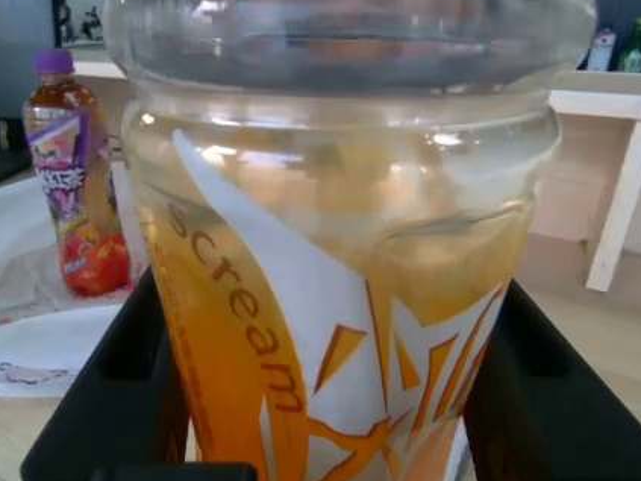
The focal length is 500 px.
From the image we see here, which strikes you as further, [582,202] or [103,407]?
[582,202]

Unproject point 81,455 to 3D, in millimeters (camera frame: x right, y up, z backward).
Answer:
(-33, -29, -65)

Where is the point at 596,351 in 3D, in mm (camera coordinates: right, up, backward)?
(211, -85, -398)

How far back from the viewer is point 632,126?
16.72 inches

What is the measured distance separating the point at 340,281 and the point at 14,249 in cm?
51.1

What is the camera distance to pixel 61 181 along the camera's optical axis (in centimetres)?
40.1

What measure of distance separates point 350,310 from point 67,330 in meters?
0.325

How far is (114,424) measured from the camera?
0.070 meters

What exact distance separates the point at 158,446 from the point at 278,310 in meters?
0.028

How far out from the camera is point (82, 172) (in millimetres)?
403

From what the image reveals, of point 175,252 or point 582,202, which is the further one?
point 582,202

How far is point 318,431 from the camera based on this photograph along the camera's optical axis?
7.7 centimetres

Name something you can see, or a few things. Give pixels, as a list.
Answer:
- bottle (347, 264)

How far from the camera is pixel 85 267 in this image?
0.439 metres

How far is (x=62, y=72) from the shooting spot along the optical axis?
38.3 centimetres

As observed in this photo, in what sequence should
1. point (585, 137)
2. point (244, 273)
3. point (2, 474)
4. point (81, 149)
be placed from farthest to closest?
1. point (585, 137)
2. point (81, 149)
3. point (2, 474)
4. point (244, 273)

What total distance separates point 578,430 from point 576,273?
0.472 m

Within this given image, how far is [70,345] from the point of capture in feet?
1.092
